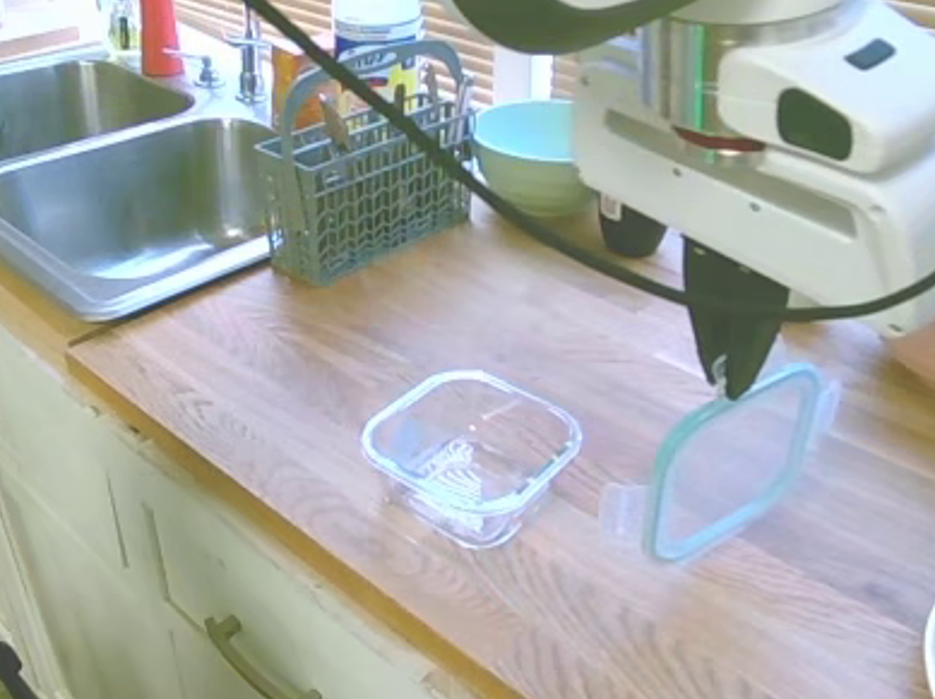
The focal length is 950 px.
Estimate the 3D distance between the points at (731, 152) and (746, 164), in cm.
0.8
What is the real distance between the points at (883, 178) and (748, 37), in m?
0.070
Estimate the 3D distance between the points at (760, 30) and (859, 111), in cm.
4.6
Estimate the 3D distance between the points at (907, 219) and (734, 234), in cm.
9.3
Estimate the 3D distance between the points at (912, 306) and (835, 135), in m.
0.077
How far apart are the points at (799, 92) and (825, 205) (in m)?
0.059
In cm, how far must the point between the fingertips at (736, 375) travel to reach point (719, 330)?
3.8
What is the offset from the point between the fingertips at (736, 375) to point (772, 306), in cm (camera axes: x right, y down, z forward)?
0.3, -3.8, -4.8
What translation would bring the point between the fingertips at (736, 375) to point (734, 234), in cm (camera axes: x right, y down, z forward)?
-2.5, -7.1, -7.8
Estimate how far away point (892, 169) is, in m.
0.341
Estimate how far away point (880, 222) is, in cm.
35.2
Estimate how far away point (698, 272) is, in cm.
47.3
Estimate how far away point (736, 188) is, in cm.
41.3
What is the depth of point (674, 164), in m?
0.439
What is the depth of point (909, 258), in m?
0.350
